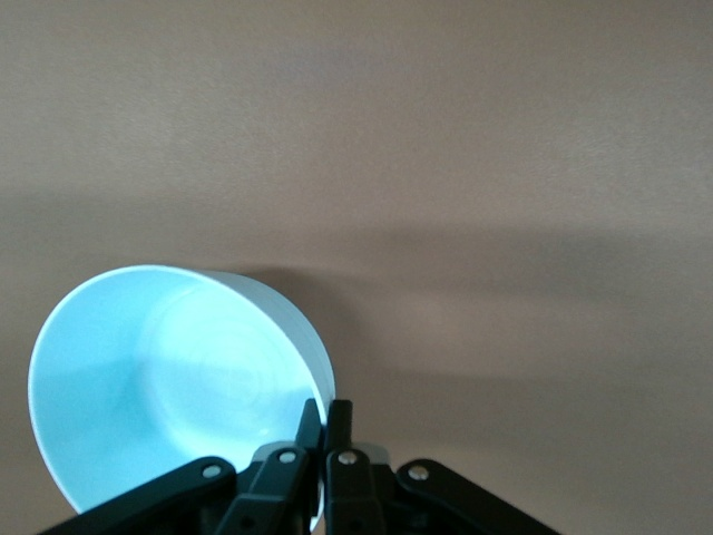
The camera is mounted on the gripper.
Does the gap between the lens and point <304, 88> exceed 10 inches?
No
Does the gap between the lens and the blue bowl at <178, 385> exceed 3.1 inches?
Yes
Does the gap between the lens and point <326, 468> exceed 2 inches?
Yes
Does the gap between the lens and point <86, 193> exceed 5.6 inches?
Yes
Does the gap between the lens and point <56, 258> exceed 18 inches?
No
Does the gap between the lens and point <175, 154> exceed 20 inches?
No
